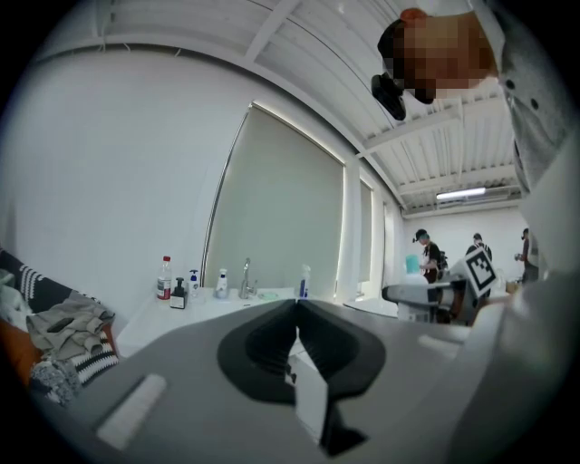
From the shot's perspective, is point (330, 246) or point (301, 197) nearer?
point (301, 197)

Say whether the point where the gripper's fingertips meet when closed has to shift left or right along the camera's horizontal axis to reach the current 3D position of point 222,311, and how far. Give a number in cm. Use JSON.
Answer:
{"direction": "left", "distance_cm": 34.5}

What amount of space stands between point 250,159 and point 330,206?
105.5cm

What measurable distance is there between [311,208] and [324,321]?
1407mm

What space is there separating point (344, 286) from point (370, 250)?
1.075 metres

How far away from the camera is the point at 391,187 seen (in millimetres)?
2537

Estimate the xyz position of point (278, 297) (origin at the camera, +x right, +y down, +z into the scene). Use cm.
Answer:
(-8.9, 43.0, 83.0)

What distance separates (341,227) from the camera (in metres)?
1.755

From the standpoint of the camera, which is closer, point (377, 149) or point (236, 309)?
point (236, 309)

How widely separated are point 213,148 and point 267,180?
516mm

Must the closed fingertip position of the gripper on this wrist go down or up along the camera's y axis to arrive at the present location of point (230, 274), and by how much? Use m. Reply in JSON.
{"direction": "down", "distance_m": 0.260}

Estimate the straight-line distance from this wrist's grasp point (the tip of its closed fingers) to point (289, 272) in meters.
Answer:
1.160

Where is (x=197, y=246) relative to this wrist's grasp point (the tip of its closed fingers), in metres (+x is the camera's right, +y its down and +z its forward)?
(-0.548, 0.029, 0.571)

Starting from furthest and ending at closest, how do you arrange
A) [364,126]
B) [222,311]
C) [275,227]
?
[364,126], [275,227], [222,311]

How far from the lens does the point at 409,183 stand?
253.3 centimetres

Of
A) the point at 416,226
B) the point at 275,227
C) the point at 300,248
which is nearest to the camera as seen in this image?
the point at 275,227

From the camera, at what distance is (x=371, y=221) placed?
7.777ft

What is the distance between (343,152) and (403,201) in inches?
107.84

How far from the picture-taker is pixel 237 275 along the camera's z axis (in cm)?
95.6

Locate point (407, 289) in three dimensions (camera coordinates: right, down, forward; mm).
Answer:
(169, 86, 157)

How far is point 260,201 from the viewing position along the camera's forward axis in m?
1.101

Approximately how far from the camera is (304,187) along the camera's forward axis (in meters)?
1.405

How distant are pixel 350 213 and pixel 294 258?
102.0 cm

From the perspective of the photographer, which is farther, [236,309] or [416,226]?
[416,226]

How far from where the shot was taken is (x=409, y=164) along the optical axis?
2.006 meters

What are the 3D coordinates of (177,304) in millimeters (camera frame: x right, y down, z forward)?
(-507, 321, 453)

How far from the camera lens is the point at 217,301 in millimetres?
635
